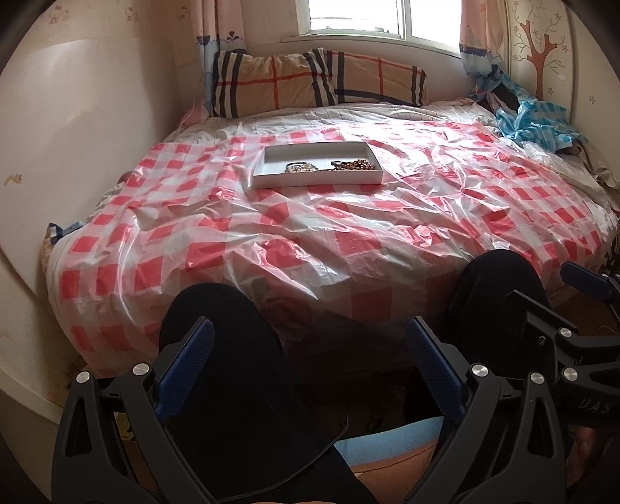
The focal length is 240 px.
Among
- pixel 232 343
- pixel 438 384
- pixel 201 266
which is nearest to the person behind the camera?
pixel 438 384

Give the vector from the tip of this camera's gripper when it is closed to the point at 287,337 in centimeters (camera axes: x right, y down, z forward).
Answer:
(-3.1, 9.5, 21.8)

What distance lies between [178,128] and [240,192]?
3.045 ft

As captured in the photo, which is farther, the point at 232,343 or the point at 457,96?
the point at 457,96

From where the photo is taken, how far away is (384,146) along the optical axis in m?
0.637

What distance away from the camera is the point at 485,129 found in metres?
0.749

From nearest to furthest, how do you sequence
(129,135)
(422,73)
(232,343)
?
(232,343) → (129,135) → (422,73)

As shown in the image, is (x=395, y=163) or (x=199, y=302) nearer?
(x=199, y=302)

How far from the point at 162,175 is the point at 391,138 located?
78.2 centimetres

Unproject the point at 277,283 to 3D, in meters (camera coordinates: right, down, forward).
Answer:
(-0.040, 0.041, 0.305)

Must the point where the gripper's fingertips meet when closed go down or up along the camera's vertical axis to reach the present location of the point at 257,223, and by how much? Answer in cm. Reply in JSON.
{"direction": "up", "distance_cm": 8.5}

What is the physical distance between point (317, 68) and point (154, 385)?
1.352 m

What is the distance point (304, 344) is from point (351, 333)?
80mm

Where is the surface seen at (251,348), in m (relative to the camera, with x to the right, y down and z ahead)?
(-0.060, 0.102, 0.234)

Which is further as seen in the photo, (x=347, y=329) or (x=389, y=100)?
(x=389, y=100)

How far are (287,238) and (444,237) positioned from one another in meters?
0.248

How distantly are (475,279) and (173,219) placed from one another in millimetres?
530

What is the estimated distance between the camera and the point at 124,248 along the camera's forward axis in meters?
0.351

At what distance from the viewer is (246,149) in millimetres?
756

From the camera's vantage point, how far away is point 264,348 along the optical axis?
244 mm

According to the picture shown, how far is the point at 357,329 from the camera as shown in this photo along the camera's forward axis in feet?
1.085

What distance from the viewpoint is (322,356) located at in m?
0.420

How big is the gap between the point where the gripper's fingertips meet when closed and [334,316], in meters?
0.192

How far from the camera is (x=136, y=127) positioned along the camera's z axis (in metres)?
0.754

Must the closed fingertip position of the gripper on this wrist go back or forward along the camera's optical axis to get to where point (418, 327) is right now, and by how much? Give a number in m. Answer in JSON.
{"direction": "back", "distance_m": 0.031}

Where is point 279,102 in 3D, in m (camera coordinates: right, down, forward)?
(-0.145, -0.745, 1.021)

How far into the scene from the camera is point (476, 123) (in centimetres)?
77.3
